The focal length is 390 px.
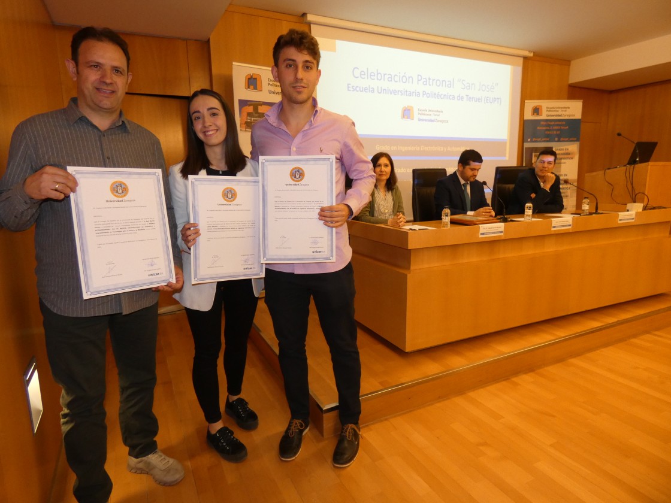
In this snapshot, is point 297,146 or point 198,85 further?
point 198,85

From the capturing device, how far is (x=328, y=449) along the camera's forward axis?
1798 mm

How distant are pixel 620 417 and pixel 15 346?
270 cm

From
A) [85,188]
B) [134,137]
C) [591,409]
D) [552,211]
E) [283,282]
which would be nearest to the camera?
[85,188]

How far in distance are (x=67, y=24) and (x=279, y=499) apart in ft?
12.5

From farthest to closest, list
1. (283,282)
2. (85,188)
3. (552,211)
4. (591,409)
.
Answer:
1. (552,211)
2. (591,409)
3. (283,282)
4. (85,188)

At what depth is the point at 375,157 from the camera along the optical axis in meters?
3.40

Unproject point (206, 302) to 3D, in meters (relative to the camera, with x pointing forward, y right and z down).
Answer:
(1.47, -0.49, 0.19)

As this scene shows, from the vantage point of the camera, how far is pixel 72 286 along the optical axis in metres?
1.17

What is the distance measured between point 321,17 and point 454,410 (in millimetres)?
4028

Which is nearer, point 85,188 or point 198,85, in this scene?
point 85,188

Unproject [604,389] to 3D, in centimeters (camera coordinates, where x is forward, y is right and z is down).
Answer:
(228, 159, 82)

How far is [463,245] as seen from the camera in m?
2.41

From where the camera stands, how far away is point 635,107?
6.20 meters

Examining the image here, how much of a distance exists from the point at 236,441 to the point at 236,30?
3780mm

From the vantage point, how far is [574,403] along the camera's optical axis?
83.9 inches

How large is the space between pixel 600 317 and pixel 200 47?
4258mm

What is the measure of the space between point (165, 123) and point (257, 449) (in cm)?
321

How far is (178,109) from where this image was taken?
3809 mm

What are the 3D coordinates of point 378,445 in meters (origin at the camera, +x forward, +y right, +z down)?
(1.82, 0.21, 0.92)

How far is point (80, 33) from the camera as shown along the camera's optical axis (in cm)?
115

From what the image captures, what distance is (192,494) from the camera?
60.7 inches

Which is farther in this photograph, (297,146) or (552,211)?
(552,211)
